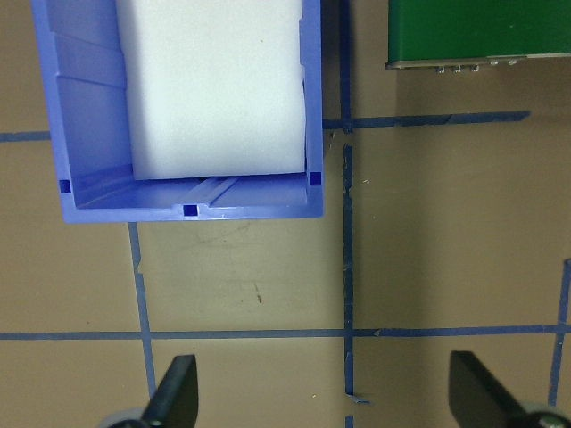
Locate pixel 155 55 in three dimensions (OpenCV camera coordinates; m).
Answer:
(-0.126, -0.150, 0.388)

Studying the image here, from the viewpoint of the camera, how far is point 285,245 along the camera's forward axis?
458 millimetres

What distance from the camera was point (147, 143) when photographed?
404 millimetres

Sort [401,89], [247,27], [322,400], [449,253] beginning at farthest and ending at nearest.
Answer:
[322,400]
[449,253]
[401,89]
[247,27]

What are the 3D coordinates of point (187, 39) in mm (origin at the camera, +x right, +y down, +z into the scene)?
(-94, -163, 385)

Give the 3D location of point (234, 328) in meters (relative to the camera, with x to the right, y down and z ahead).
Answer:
(-0.065, 0.134, 0.486)

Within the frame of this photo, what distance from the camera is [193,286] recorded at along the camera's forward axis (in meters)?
0.476

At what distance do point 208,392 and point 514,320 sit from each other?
0.370 m

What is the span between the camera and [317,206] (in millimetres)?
307

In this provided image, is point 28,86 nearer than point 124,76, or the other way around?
point 124,76

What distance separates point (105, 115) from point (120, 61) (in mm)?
61

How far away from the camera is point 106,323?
494 millimetres

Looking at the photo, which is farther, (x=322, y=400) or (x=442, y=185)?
(x=322, y=400)

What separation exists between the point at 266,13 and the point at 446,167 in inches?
9.21

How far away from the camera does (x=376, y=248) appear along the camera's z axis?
453 millimetres

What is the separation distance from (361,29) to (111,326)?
434 millimetres

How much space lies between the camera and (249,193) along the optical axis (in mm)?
348

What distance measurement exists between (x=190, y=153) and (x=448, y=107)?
10.29 inches

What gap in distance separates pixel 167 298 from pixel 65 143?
0.763ft

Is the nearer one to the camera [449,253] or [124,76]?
[124,76]

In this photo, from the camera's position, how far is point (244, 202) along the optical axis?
0.319 metres

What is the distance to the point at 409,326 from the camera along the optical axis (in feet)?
1.552

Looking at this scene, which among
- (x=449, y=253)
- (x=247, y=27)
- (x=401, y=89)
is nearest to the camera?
(x=247, y=27)
